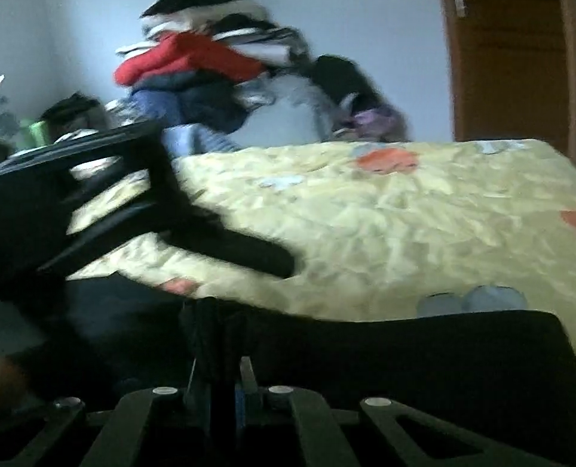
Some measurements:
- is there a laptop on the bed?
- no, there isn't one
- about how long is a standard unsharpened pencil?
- about 19 cm
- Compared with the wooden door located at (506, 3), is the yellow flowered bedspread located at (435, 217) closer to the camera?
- Yep
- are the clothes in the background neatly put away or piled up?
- they're piled up in a messy heap.
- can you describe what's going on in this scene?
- a dark gripper is reaching in over some black fabric lying on a bed with a pale yellow patterned cover. behind the bed there's a messy pile of clothes against a light wall, with a brown wooden door off to the right.
